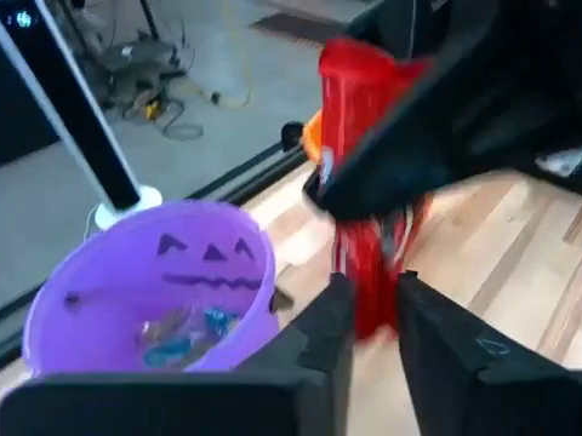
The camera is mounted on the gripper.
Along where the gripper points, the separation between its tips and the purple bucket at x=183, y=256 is 255 millimetres.
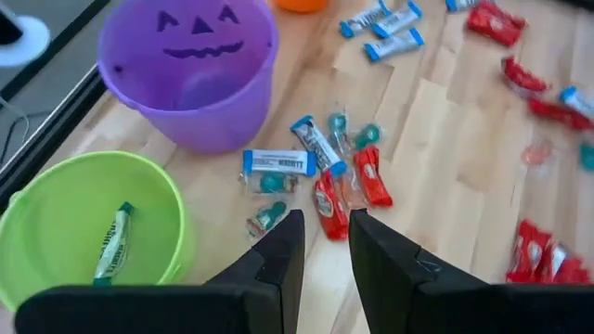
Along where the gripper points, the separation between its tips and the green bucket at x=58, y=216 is 155 millimetres.
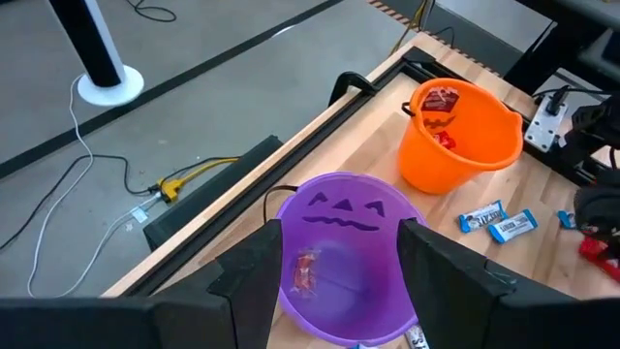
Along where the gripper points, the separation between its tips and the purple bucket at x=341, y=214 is 285 millimetres.
